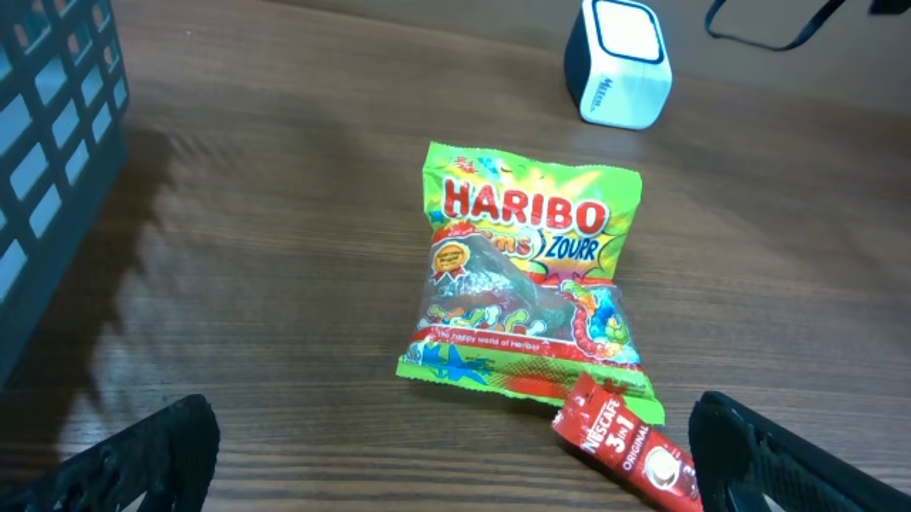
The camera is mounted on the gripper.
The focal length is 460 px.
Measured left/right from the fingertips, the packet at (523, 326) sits 3.5 centimeters right.
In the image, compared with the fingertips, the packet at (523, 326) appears higher.
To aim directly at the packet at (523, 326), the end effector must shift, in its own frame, down.
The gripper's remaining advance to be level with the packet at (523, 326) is 13.0 centimeters.
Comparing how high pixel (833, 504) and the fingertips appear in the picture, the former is lower.
